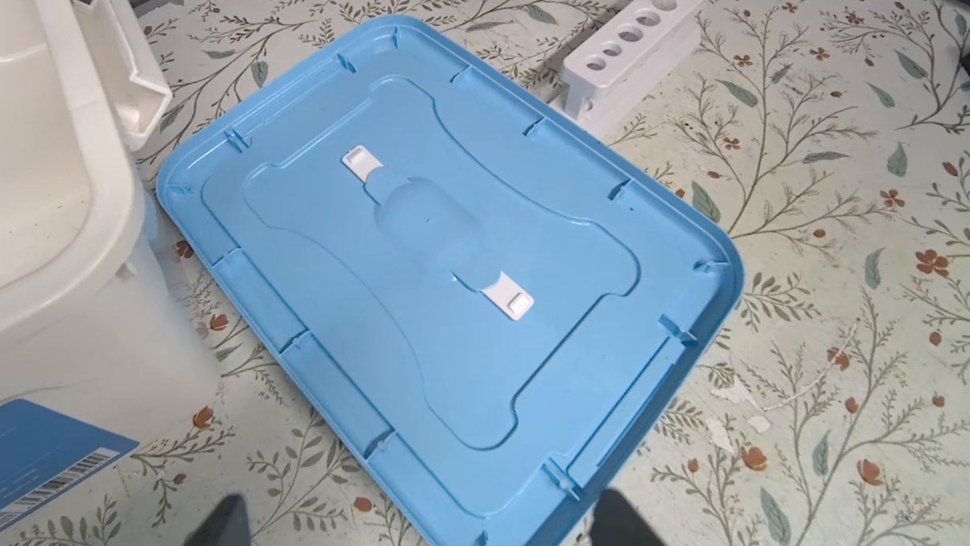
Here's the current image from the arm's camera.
To push the blue lid toward the gripper, which side of it should your hand go on, right or left, as seen from the camera?
(1) left
(2) right
Answer: (2) right
On a round trip from its current spot to the blue lid and back, does the gripper's return leg head left in the camera view?
(1) no
(2) yes
Answer: (2) yes
